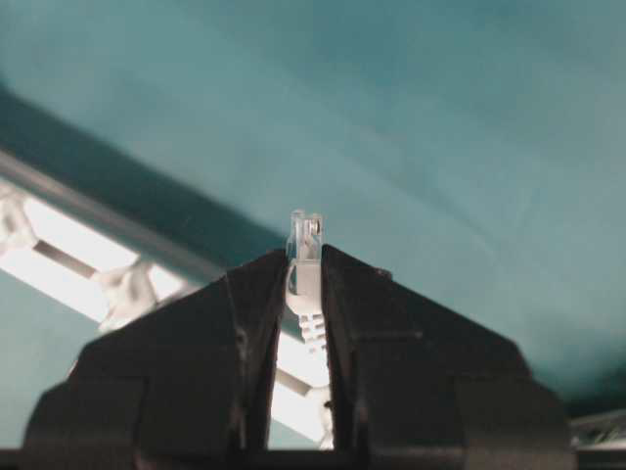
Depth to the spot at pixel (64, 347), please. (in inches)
10.5 in
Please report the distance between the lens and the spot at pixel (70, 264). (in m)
0.223 m
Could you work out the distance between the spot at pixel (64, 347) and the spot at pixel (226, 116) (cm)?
12.1 cm
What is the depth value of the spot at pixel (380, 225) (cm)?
22.6 cm
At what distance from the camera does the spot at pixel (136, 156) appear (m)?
0.239 m
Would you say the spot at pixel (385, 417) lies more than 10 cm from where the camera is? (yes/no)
No
